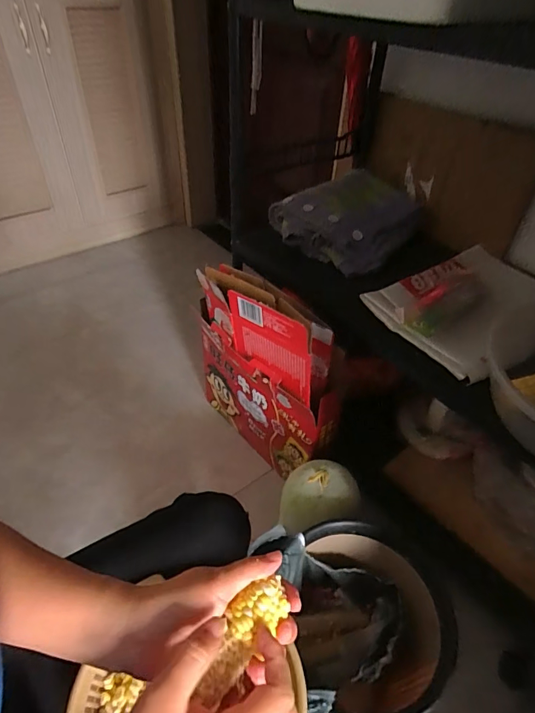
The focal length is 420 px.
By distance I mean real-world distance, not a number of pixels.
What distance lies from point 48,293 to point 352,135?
47.92 inches

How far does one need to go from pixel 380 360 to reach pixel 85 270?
1315 mm

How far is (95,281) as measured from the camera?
165.5 cm

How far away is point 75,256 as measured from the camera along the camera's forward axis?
175.9 centimetres

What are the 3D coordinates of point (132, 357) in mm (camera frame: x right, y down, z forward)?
(-448, 2, 1396)

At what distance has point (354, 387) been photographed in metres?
0.993

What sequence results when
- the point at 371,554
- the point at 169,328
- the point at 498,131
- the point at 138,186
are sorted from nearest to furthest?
1. the point at 371,554
2. the point at 498,131
3. the point at 169,328
4. the point at 138,186

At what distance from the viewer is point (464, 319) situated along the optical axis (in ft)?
2.376

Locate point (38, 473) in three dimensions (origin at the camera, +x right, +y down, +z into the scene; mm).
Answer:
(-570, 291, 1041)

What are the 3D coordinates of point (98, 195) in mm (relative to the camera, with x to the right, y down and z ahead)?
(-686, -656, 1725)

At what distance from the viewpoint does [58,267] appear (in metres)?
1.726

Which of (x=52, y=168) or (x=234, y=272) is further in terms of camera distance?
(x=52, y=168)

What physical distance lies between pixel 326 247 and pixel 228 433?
55.1 cm

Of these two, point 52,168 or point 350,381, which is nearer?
point 350,381

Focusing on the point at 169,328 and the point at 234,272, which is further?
the point at 169,328

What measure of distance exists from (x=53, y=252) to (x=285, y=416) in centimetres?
135.1

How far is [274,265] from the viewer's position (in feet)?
3.170

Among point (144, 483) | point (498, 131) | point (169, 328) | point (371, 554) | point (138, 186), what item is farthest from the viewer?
point (138, 186)

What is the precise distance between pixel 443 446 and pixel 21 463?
1.021 m

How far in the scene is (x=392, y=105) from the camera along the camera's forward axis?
40.28 inches

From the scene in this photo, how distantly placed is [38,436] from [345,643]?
0.913 metres

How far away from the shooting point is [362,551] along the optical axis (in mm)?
696

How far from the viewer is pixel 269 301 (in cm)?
78.7
